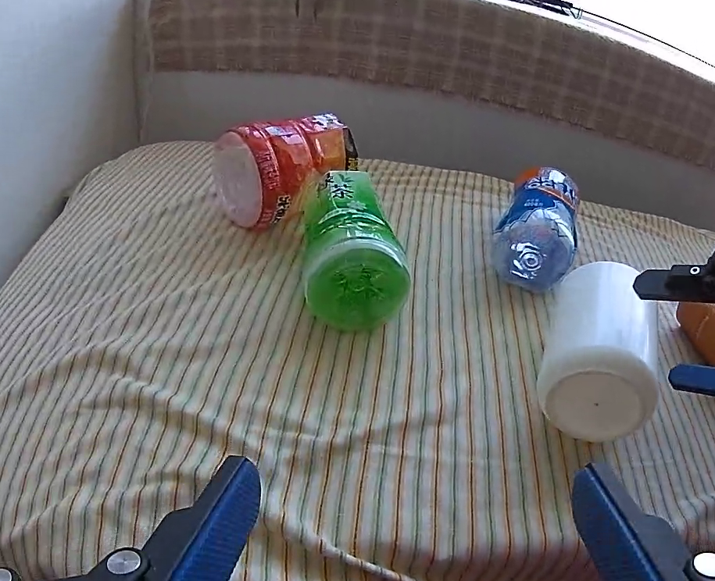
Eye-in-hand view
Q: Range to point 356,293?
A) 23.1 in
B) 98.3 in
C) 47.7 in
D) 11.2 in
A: D) 11.2 in
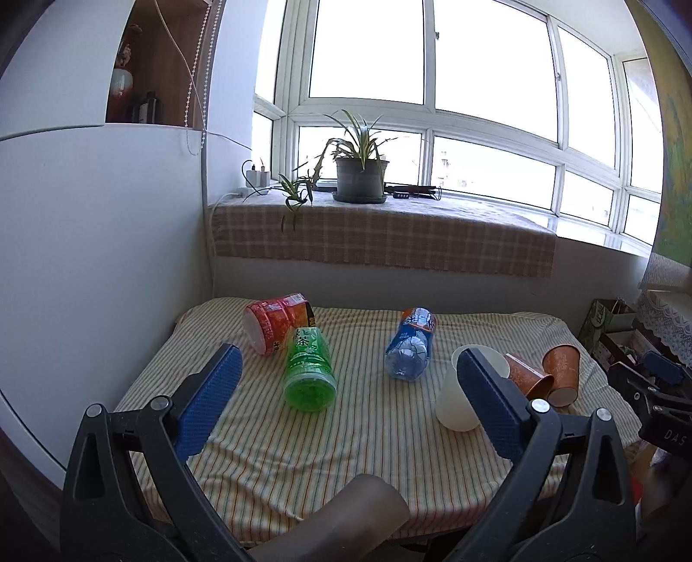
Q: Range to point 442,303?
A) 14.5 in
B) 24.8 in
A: B) 24.8 in
